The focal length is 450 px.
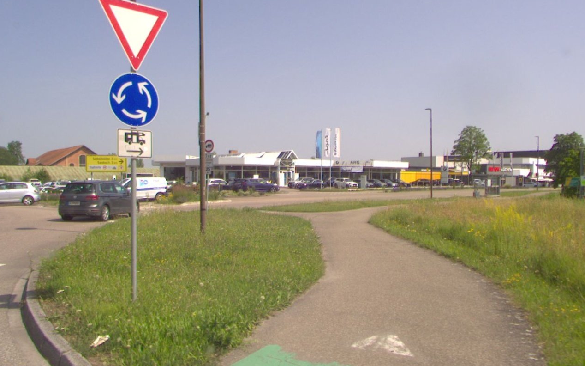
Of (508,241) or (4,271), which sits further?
(508,241)

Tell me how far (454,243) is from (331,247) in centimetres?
285

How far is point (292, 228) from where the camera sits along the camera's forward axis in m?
14.4

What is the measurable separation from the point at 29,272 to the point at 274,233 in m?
6.51

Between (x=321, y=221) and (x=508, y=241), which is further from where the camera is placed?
(x=321, y=221)

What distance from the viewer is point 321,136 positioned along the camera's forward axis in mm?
62363

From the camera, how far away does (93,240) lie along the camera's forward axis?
9.80m

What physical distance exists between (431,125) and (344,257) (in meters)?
35.7

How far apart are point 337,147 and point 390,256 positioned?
166ft

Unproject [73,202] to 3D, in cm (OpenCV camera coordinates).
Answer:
(-818, 71, 1663)

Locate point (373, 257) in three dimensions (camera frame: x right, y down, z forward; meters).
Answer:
(1.70, 1.51, 9.67)

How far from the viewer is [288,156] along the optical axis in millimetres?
73163

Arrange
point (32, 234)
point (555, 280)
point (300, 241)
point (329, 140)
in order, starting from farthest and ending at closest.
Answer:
point (329, 140), point (32, 234), point (300, 241), point (555, 280)

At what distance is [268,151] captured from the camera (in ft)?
257

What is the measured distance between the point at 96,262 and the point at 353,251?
18.3 feet

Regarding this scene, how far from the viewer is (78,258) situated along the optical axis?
265 inches

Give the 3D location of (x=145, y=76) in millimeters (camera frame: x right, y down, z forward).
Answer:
(-1687, -1168, 5143)

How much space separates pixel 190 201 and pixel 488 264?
82.9ft

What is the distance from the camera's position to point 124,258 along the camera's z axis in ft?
26.0

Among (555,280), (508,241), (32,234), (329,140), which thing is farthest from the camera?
(329,140)

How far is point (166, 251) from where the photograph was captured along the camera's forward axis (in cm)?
806

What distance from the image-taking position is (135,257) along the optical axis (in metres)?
7.39
